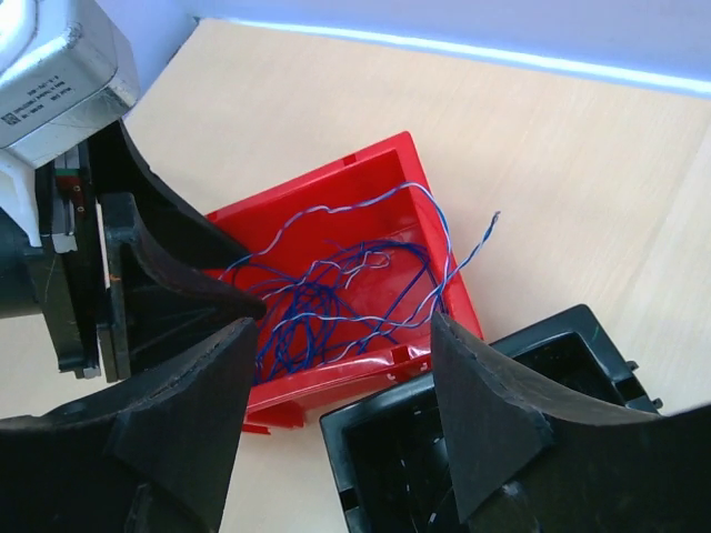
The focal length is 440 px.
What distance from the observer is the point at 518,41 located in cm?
31.2

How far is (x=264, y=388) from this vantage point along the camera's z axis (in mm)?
203

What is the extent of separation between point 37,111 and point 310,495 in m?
0.220

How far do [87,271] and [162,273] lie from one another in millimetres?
28

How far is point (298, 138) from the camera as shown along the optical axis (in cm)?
37.1

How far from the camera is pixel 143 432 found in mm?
72

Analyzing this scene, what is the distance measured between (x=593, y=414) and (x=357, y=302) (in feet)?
0.725

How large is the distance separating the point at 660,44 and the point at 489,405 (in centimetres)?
27.9

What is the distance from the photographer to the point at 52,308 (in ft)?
0.549

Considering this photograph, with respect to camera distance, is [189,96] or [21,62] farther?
[189,96]

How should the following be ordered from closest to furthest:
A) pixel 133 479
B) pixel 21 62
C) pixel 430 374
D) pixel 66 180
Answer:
1. pixel 133 479
2. pixel 21 62
3. pixel 66 180
4. pixel 430 374

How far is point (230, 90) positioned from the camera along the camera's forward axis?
1.412 ft

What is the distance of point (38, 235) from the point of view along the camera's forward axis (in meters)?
0.146

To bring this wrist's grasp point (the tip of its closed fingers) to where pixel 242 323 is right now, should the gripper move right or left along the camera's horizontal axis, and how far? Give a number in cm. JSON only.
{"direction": "left", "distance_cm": 3.0}

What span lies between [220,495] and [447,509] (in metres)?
0.113

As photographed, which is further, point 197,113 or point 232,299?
point 197,113

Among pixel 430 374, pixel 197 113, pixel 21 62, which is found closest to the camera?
pixel 21 62

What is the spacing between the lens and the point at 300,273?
30.0 centimetres

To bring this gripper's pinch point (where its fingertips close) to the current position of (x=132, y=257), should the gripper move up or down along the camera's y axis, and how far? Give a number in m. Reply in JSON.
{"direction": "up", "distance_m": 0.024}

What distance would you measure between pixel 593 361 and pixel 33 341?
16.96 inches

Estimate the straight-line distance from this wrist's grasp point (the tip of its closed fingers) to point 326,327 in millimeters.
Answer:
135

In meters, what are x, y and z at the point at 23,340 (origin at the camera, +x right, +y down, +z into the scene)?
(-0.296, 0.063, 0.385)

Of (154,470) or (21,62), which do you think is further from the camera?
(21,62)

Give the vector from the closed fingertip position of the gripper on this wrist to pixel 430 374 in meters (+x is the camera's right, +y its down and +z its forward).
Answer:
(0.035, 0.024, 0.033)

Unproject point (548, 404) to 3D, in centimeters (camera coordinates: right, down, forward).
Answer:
(3.2, 2.3, 7.4)

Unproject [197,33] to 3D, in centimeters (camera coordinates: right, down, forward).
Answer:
(-18.3, -26.9, 49.7)

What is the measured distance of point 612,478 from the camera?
4.9cm
